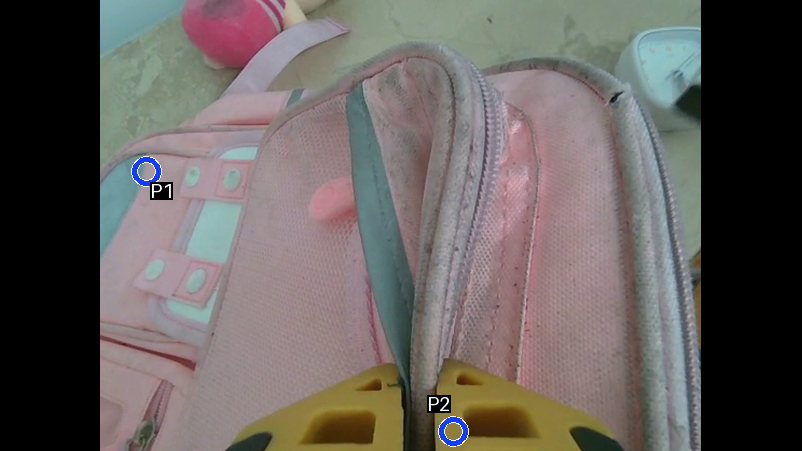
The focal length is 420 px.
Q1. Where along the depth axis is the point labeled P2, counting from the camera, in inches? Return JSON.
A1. {"result_in": 2.5}

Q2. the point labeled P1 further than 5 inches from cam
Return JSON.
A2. {"result": true}

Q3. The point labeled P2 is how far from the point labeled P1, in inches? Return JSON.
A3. {"result_in": 11.7}

